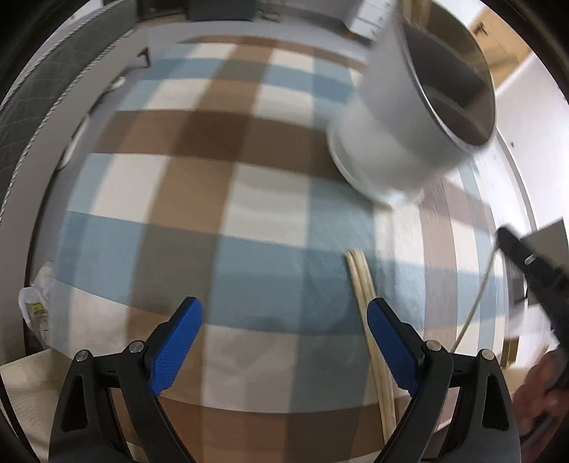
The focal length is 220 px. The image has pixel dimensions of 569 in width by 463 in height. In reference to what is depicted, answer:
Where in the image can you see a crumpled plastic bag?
[35,302]

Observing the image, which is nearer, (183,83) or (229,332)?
(229,332)

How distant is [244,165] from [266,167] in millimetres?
18

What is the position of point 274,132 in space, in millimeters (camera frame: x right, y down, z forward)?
(-9, -105, 191)

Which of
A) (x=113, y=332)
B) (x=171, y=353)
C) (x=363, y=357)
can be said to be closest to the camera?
(x=171, y=353)

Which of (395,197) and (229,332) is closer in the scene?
(229,332)

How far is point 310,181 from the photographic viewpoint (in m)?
0.182

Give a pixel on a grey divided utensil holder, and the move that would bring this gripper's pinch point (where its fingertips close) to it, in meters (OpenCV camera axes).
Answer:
(392,135), offset (0.071, -0.105, -0.013)

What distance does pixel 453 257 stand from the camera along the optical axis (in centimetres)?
20.0

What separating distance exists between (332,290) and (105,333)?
180mm

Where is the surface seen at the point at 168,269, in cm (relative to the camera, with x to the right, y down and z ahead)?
(-8.2, 1.9, 13.9)

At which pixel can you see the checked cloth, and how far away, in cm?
(249, 199), 16.6 cm

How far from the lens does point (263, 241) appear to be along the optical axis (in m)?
0.159

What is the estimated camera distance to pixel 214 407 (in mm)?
118

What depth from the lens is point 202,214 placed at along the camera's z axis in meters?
0.155

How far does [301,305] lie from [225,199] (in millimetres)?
97

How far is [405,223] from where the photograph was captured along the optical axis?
0.634 feet

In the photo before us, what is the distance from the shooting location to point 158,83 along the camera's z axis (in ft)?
0.609

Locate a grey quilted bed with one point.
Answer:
(42, 88)

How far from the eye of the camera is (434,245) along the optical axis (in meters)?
0.196

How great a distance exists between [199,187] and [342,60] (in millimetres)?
343
